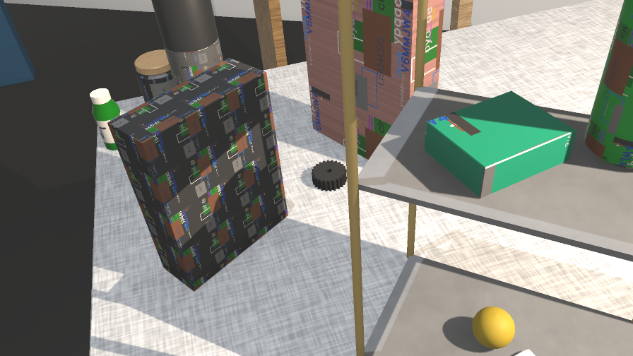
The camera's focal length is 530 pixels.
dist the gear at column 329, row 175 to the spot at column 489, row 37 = 57.3 cm
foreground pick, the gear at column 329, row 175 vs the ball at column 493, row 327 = the ball
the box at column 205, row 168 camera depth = 59.6 cm
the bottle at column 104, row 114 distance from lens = 87.1 cm
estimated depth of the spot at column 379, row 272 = 66.4 cm
